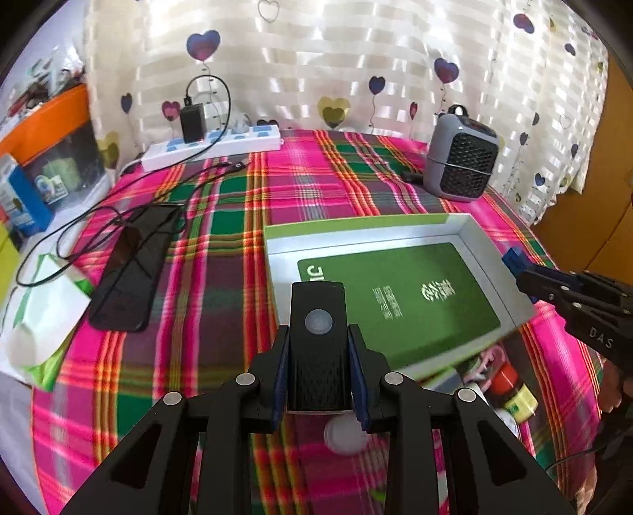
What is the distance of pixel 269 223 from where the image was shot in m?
0.252

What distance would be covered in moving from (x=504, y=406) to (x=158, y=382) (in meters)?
0.269

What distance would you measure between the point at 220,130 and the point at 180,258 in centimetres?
33.8

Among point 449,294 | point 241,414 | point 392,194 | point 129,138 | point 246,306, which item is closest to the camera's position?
point 241,414

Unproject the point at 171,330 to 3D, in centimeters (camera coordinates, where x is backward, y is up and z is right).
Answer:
(-16.7, -5.0, -11.7)

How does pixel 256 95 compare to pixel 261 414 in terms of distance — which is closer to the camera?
pixel 261 414

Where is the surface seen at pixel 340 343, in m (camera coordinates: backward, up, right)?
(-0.103, -0.032, 0.011)

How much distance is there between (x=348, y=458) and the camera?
0.124 m

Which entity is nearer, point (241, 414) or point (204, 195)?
point (241, 414)

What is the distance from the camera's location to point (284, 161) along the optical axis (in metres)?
0.347

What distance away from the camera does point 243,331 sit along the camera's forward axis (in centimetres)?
17.6

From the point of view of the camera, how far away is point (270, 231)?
0.203 meters

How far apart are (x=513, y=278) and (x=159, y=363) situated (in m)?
0.337

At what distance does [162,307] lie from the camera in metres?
0.180

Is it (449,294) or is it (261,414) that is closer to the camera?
(261,414)

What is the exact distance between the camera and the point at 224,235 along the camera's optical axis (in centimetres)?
23.6

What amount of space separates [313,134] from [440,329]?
1.391 ft

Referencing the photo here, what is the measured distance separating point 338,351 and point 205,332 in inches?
4.68

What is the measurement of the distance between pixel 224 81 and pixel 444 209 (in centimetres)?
44.2

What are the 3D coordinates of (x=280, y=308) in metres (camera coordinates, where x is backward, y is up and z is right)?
(-0.189, -0.030, -0.028)

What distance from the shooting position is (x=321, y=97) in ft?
1.320

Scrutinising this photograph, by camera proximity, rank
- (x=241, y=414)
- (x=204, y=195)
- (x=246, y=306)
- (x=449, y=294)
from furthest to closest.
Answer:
(x=204, y=195)
(x=449, y=294)
(x=246, y=306)
(x=241, y=414)

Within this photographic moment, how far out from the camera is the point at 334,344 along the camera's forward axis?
0.337 ft
